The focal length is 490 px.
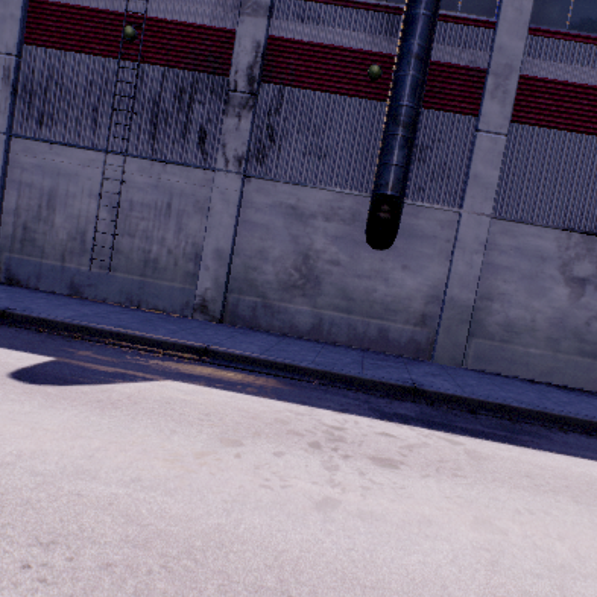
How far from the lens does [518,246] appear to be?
1499 cm

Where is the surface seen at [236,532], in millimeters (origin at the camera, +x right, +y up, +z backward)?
(-556, -2159, -4486)

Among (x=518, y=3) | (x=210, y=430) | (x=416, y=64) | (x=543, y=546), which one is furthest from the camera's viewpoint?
(x=518, y=3)

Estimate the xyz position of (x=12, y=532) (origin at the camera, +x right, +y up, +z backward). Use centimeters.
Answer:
(-228, -189, -408)

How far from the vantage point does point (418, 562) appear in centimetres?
436

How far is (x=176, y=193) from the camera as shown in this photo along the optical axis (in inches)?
652

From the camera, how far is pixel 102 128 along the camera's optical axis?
16830mm

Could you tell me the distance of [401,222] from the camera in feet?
50.9

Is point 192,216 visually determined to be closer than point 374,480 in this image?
No

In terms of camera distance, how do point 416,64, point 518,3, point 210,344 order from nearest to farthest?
point 210,344 < point 416,64 < point 518,3

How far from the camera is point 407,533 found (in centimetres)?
486

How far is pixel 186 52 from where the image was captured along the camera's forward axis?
16.3 meters

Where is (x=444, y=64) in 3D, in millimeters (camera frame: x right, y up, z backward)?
(4639, 7343, -15143)

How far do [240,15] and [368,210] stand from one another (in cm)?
754

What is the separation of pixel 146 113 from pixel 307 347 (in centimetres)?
940

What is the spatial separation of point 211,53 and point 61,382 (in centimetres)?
1225

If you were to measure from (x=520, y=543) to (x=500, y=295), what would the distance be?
445 inches

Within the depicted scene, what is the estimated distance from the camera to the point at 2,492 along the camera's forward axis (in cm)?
465

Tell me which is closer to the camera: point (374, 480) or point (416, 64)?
point (374, 480)

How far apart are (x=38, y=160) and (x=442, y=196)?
529 inches

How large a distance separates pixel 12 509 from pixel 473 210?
14018 mm

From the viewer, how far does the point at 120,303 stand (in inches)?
668

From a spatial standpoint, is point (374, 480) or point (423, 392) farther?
point (423, 392)
